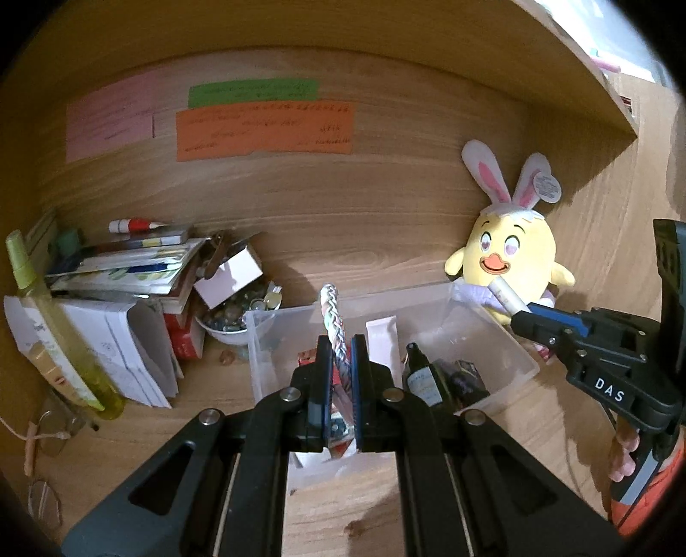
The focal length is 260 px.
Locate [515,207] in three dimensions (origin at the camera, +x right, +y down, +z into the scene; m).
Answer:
(0.250, -0.101, 0.312)

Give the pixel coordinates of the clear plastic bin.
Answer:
(505, 342)

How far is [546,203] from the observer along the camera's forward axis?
322mm

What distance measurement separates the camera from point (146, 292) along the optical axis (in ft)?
0.559

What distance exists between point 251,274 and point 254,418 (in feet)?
0.706

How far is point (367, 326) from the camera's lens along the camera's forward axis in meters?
0.280

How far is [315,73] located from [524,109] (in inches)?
14.00

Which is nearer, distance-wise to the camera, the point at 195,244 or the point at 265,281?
the point at 195,244

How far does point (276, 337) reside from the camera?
0.266m

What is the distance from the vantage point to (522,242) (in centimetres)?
28.9

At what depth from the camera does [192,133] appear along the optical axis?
8.96 inches

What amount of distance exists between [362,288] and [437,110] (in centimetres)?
28.8

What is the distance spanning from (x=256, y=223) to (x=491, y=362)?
33.1 centimetres

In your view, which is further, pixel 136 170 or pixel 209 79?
pixel 136 170

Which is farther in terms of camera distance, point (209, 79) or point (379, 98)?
point (379, 98)

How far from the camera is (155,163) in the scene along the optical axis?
229 millimetres

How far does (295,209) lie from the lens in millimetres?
316

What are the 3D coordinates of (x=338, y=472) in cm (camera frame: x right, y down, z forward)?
(-0.3, 14.6, 15.6)
